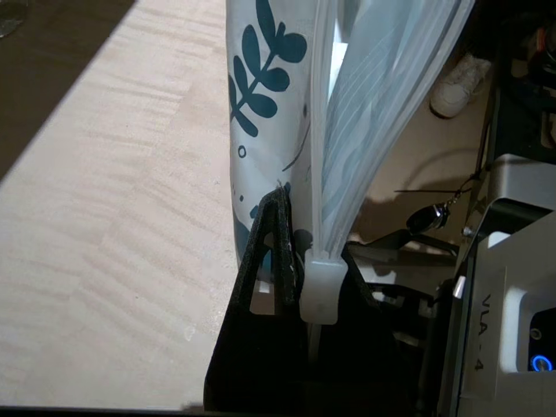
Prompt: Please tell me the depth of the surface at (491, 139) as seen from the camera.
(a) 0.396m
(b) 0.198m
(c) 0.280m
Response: a

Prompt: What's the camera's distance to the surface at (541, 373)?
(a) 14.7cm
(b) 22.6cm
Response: b

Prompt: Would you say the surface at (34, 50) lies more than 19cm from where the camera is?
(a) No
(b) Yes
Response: b

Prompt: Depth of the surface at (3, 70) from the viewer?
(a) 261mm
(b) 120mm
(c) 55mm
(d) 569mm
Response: a

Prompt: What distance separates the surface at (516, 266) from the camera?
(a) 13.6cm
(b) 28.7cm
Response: b

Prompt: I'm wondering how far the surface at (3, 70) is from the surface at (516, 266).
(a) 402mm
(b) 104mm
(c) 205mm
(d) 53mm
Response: a

